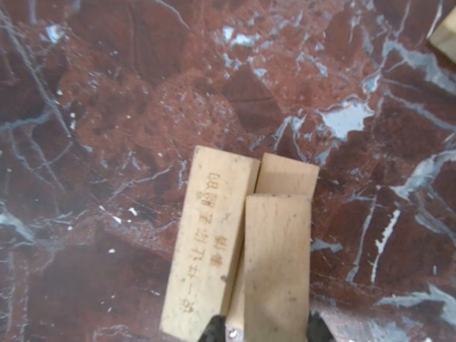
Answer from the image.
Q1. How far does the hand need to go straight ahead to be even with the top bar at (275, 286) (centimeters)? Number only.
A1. 1

